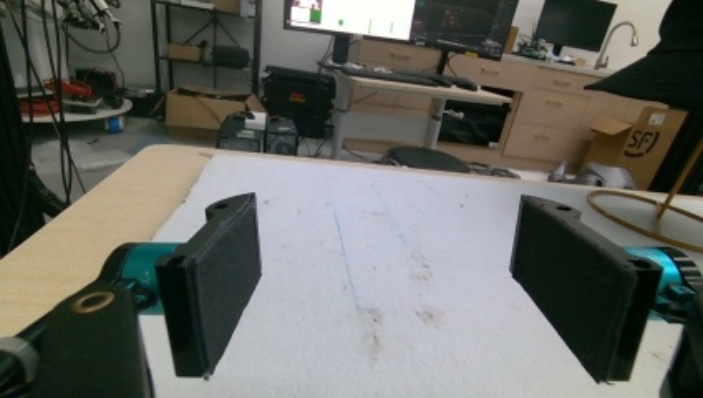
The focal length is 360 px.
### How far is pixel 587,291 from where the picture was taken? Answer in a sentence.
Pixel 587,291 sits about 76 millimeters away.

### What's the 3D distance the hat brim at pixel 654,57 to pixel 330,108? Tell me briefly.
Roughly 2441 millimeters.

### Which one is less deep in the scene, the hat brim at pixel 654,57 or pixel 330,108? Answer in a sentence.
The nearer one is the hat brim at pixel 654,57.

### Find the depth of pixel 299,380. Answer in a sentence.
It's about 170 millimeters away.

### Which is further into the scene, pixel 612,136 or pixel 269,340? Answer in a sentence.
Pixel 612,136, it's more distant.

### How far is pixel 330,198 from where the picture was taken? Tell me briefly.
Roughly 364 millimeters.

### Tell me the distance from the viewpoint to pixel 17,62. Answer in a sentence.
I'd estimate 1976 millimeters.

